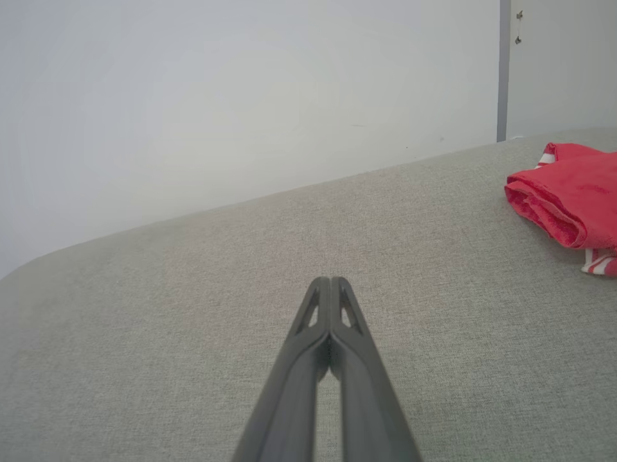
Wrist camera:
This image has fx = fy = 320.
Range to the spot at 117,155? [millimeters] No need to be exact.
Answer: 670
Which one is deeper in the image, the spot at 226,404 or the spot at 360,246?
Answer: spot at 360,246
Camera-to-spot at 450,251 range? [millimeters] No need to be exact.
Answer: 263
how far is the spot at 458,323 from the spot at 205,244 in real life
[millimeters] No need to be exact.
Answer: 305
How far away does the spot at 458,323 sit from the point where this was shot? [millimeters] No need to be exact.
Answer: 212
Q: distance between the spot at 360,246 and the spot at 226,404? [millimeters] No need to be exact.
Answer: 171
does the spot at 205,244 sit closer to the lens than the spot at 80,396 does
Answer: no
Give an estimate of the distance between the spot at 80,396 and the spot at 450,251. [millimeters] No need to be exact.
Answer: 341
